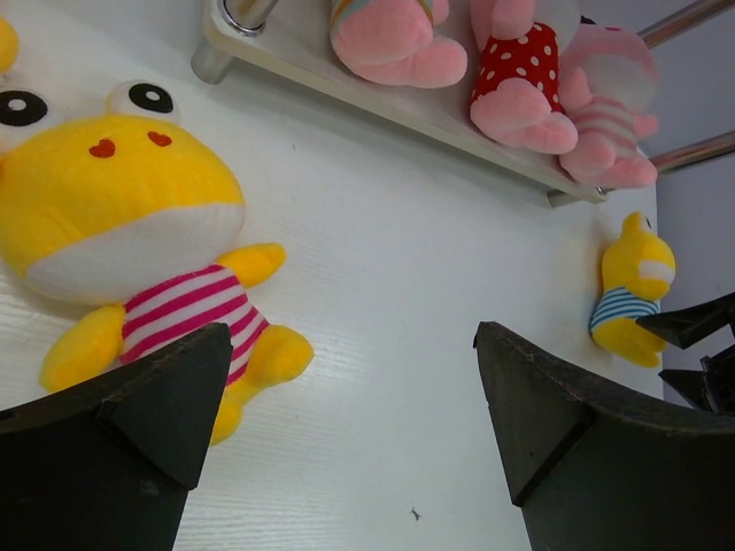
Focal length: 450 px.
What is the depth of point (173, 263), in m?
0.225
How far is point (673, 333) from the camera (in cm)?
46.9
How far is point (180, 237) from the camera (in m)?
0.222
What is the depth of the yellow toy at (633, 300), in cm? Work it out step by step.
True size ≈ 18.5 cm
Edge pixels: (623, 357), (648, 224)
Size in the image = √((648 − 623)² + (357 − 224)²) = 135 px
Depth = focal length × true size ÷ size in the image = 450 × 18.5 ÷ 135 = 61.7 cm
